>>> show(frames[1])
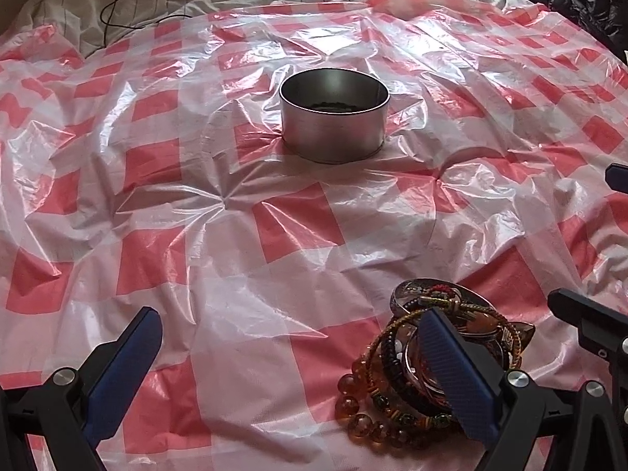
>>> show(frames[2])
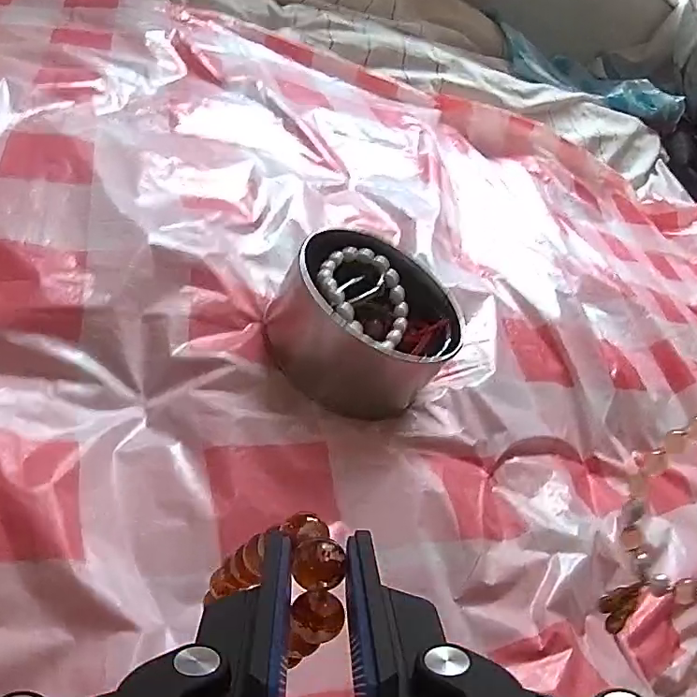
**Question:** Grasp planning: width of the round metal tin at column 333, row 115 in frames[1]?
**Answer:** 0.088 m

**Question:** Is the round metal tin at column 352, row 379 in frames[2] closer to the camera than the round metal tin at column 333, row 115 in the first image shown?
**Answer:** nope

